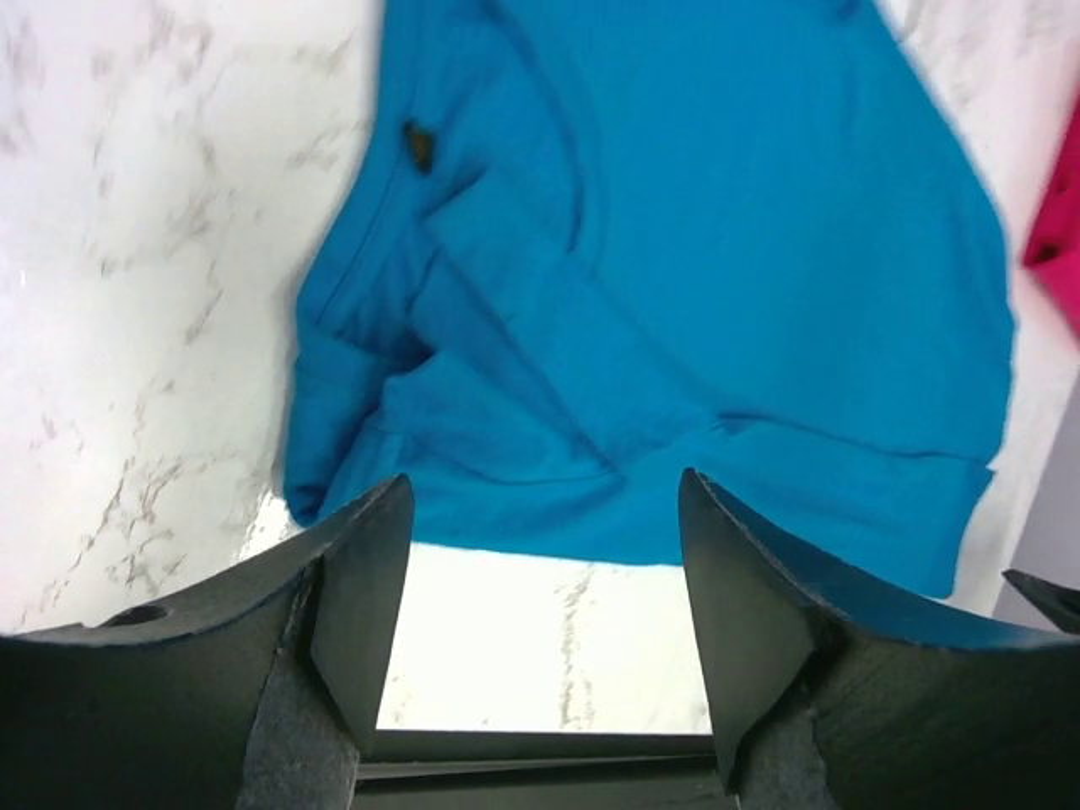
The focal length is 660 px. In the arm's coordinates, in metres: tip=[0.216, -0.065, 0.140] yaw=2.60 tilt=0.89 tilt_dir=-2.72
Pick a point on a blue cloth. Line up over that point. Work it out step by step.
Blue cloth: pixel (696, 237)
Spot straight below the gripper: (358, 408)
Error right in the picture ≈ 0.183 m
Error up in the picture ≈ 0.068 m
Picture right, in the arm's axes = (cos(yaw), sin(yaw)) = (cos(2.60), sin(2.60)) = (-0.857, 0.516)
Picture up, in the arm's axes = (-sin(yaw), cos(yaw)) = (-0.516, -0.857)
Move = error right * picture right + error up * picture up = 0.183 * (-0.857, 0.516) + 0.068 * (-0.516, -0.857) = (-0.192, 0.036) m
Target = tip + move = (0.216, -0.065) + (-0.192, 0.036) = (0.024, -0.029) m
Distance to move = sqrt((-0.192)^2 + 0.036^2) = 0.195 m
Lined up before the move (within 0.02 m)? 0.195 >= 0.02, so no
